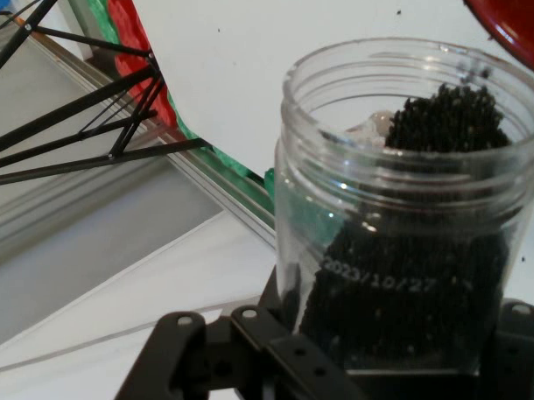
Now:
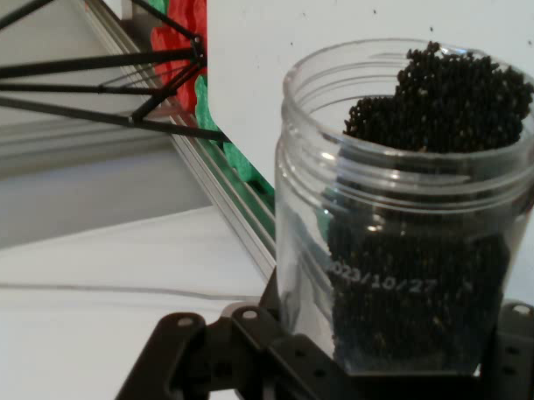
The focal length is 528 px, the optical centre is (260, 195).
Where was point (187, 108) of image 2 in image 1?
[171, 124]
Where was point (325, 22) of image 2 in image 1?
out of view
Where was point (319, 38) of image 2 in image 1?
[240, 16]
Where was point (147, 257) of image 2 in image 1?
[174, 283]
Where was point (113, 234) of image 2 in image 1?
[136, 270]
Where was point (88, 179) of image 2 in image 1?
[100, 225]
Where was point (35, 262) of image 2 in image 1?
[71, 322]
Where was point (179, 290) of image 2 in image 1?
[213, 305]
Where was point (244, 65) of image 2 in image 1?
[192, 66]
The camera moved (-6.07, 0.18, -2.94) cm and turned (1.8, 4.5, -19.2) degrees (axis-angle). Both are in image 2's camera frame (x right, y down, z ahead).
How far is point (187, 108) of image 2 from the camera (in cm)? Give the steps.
Match in image 1: (171, 124)
Lens distortion: small
With the camera's turn undone = (171, 124) rotated by (-1.8, -4.5, 19.2) degrees = (155, 107)
Parallax in x = 155 - 187 = -32 px
Pixels from centre = 155 - 260 = -105 px
Depth = (focal length * move right - pixels from centre * move ahead) / parallax = (528 * (-6.07) - (-105) * (-2.94)) / (-32) = (-3204.96 - 308.7) / (-32) = -3513.66 / (-32) = 109.8 cm
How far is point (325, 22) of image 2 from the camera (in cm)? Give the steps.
Match in image 1: out of view, so can't triangulate
Estimated depth ≈ 50.7 cm
